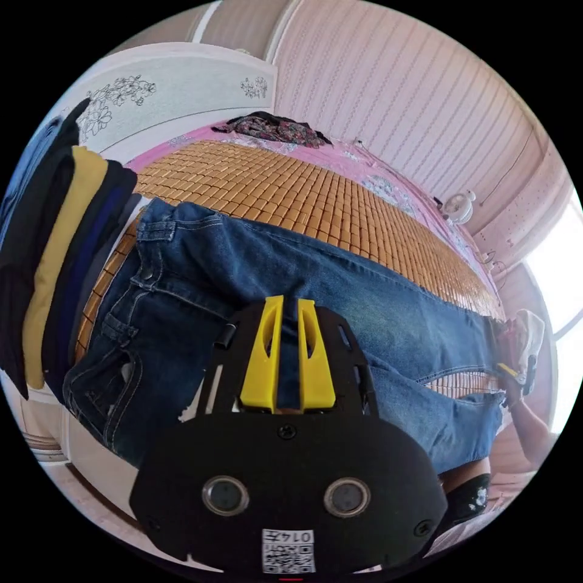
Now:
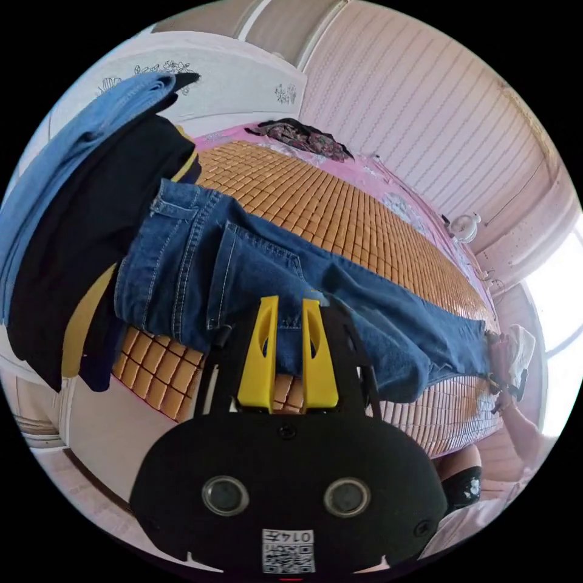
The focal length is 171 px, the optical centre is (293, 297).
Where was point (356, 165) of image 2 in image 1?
[334, 150]
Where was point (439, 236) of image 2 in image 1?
[432, 218]
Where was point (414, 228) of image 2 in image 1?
[402, 210]
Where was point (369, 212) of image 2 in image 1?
[343, 195]
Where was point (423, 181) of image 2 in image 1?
[411, 163]
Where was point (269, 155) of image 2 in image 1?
[230, 150]
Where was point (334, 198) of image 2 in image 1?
[299, 184]
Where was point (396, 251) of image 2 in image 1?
[377, 236]
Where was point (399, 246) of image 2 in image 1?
[382, 231]
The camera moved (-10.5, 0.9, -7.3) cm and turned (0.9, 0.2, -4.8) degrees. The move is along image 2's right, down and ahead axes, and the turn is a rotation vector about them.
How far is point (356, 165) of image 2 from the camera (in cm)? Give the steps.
In image 1: (334, 150)
Lens distortion: too large to triangulate
Depth ≈ 100.7 cm
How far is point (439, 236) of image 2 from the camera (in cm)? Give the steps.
In image 1: (432, 218)
Lens distortion: too large to triangulate
Depth ≈ 92.1 cm
